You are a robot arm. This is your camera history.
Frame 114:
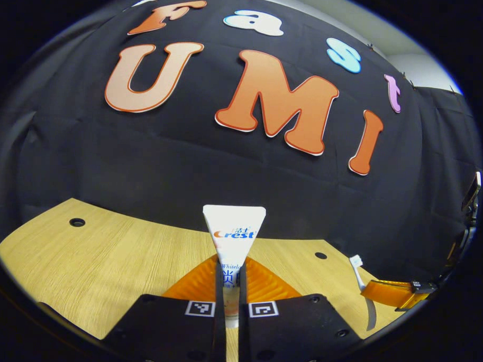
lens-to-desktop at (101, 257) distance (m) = 0.264
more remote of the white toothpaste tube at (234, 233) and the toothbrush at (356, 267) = toothbrush
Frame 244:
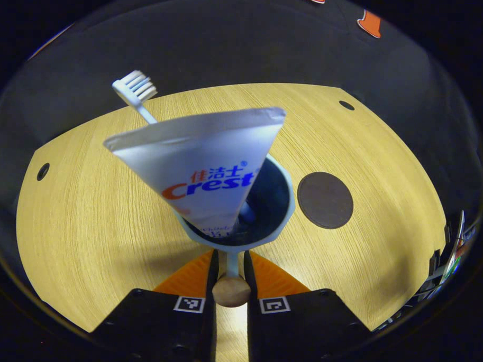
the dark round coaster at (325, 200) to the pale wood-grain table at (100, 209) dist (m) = 0.367
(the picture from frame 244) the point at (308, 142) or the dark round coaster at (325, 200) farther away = point at (308, 142)
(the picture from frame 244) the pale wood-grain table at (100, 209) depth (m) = 0.200
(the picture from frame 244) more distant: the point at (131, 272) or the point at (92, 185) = point at (92, 185)
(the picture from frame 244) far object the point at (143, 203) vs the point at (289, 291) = point at (143, 203)
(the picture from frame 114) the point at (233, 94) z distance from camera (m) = 0.432
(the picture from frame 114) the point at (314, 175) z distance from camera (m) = 0.559
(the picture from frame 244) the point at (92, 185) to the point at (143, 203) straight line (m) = 0.128
